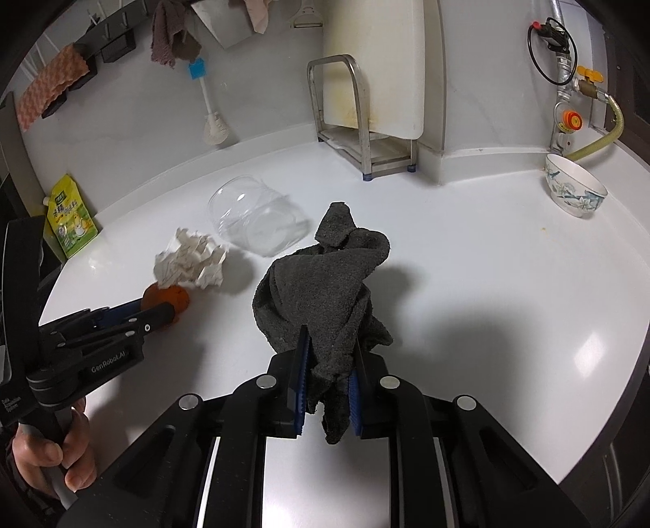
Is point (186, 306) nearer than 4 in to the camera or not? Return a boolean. false
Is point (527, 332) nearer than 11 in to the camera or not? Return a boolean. true
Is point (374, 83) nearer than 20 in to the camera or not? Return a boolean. true
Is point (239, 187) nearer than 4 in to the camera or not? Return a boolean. false
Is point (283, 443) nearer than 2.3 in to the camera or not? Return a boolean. false
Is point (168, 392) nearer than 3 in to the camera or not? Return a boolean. false
